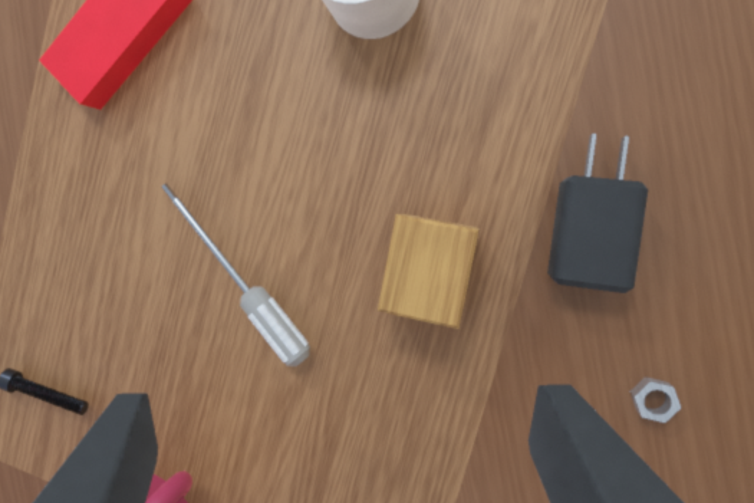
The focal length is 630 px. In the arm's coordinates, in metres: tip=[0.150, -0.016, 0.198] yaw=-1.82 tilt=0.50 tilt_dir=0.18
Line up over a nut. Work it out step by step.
Nut: pixel (662, 410)
Where the gripper would land: (413, 295)
Offset right in the image ~ 0.103 m
Offset up in the image ~ -0.055 m
Image right, in the arm's axes = (cos(yaw), sin(yaw)) = (cos(-1.82), sin(-1.82)) = (-0.247, -0.969)
Image up, in the arm's axes = (-sin(yaw), cos(yaw)) = (0.969, -0.247)
Move = offset right * image right + offset up * image up = 0.103 * (-0.247, -0.969) + (-0.055) * (0.969, -0.247) = (-0.079, -0.086) m
New position = tip + move = (0.150, -0.016) + (-0.079, -0.086) = (0.071, -0.102) m
Length of the move = sqrt((-0.079)**2 + (-0.086)**2) = 0.117 m
Lined up before the move (within 0.02 m)? 0.117 >= 0.02, so no
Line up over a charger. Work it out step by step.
Charger: pixel (598, 229)
Where the gripper would land: (413, 295)
Offset right in the image ~ 0.074 m
Offset up in the image ~ 0.025 m
Image right, in the arm's axes = (cos(yaw), sin(yaw)) = (cos(-1.82), sin(-1.82)) = (-0.247, -0.969)
Image up, in the arm's axes = (-sin(yaw), cos(yaw)) = (0.969, -0.247)
Move = offset right * image right + offset up * image up = 0.074 * (-0.247, -0.969) + 0.025 * (0.969, -0.247) = (0.006, -0.078) m
New position = tip + move = (0.150, -0.016) + (0.006, -0.078) = (0.156, -0.094) m
Length of the move = sqrt(0.006**2 + (-0.078)**2) = 0.078 m
Lined up before the move (within 0.02 m)? 0.078 >= 0.02, so no
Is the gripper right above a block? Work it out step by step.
Block: pixel (428, 269)
Where the gripper would land: (413, 295)
Offset right in the image ~ 0.007 m
Offset up in the image ~ 0.011 m
Image right, in the arm's axes = (cos(yaw), sin(yaw)) = (cos(-1.82), sin(-1.82)) = (-0.247, -0.969)
Image up, in the arm's axes = (-sin(yaw), cos(yaw)) = (0.969, -0.247)
Move = offset right * image right + offset up * image up = 0.007 * (-0.247, -0.969) + 0.011 * (0.969, -0.247) = (0.009, -0.009) m
New position = tip + move = (0.150, -0.016) + (0.009, -0.009) = (0.159, -0.025) m
Length of the move = sqrt(0.009**2 + (-0.009)**2) = 0.013 m
Lined up (within 0.02 m)? 0.013 < 0.02, so yes
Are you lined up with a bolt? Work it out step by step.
Bolt: pixel (39, 391)
Where the gripper would land: (413, 295)
Offset right in the image ~ -0.208 m
Offset up in the image ~ -0.059 m
Image right, in the arm's axes = (cos(yaw), sin(yaw)) = (cos(-1.82), sin(-1.82)) = (-0.247, -0.969)
Image up, in the arm's axes = (-sin(yaw), cos(yaw)) = (0.969, -0.247)
Move = offset right * image right + offset up * image up = -0.208 * (-0.247, -0.969) + (-0.059) * (0.969, -0.247) = (-0.006, 0.216) m
New position = tip + move = (0.150, -0.016) + (-0.006, 0.216) = (0.144, 0.200) m
Length of the move = sqrt((-0.006)**2 + 0.216**2) = 0.216 m
Lined up (within 0.02 m)? 0.216 >= 0.02, so no
